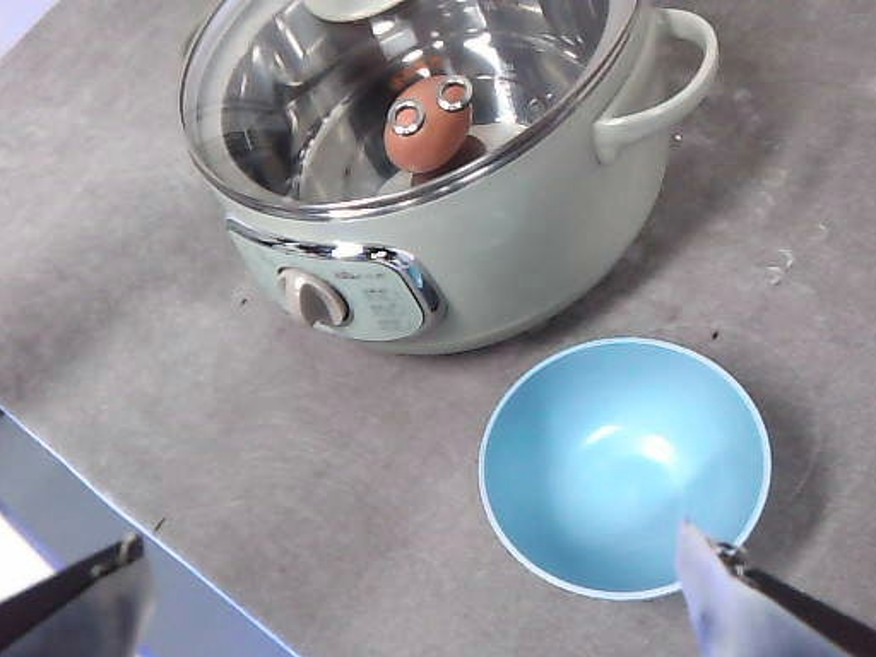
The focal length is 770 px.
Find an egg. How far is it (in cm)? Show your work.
Pixel: (430, 118)
Opposite edges: (387, 124), (471, 124)
Apparent size = 471 - 387 = 84 px
Actual size ~ 4.6 cm
Depth = focal length * actual size / apparent size = 770 * 4.6 / 84 = 42.2 cm
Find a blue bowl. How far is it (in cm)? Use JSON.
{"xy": [620, 440], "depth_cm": 37.7}
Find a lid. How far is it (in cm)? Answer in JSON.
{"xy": [290, 89], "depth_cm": 45.5}
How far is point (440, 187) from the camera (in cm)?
32.2
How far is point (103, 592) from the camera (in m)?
0.11
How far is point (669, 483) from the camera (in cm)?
36.4
